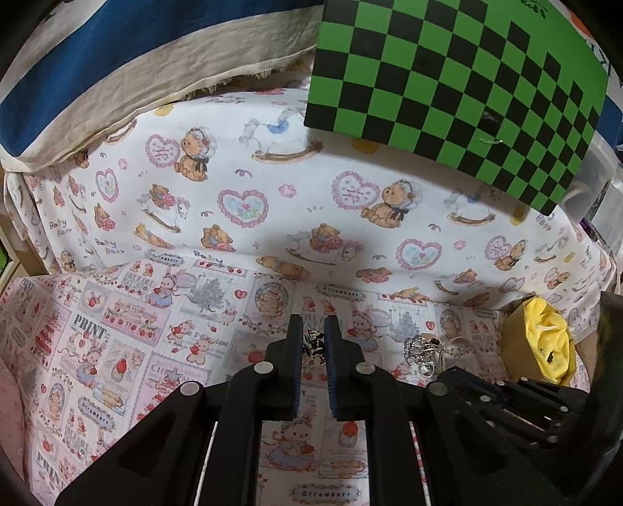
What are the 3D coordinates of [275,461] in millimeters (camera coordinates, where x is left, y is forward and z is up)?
(21, 106, -123)

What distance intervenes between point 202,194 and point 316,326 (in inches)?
5.09

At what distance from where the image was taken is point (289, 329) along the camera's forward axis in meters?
0.107

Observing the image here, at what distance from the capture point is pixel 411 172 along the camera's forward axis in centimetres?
12.5

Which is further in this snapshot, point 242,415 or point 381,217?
point 381,217

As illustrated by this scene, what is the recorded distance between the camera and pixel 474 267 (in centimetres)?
17.0

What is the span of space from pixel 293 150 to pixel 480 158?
10.2cm

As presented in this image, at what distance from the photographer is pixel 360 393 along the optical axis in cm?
6.9

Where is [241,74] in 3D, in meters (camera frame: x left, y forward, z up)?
(0.048, 0.125, 0.130)

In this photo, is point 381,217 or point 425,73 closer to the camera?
point 425,73

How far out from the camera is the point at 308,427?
12.5cm

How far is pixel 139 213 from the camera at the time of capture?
0.546 feet

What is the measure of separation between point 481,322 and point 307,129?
0.810 feet

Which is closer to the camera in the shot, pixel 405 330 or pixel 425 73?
pixel 425 73

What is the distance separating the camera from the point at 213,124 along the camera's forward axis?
117 mm

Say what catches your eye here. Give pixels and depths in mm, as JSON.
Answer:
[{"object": "teddy-bear print cloth", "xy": [271, 175], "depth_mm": 136}, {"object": "pink strawberry-print cloth", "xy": [117, 330], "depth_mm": 147}, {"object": "green-and-black checkered board", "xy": [448, 78], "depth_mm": 66}]

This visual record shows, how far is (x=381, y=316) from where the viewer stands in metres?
0.198

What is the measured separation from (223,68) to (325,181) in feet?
0.352
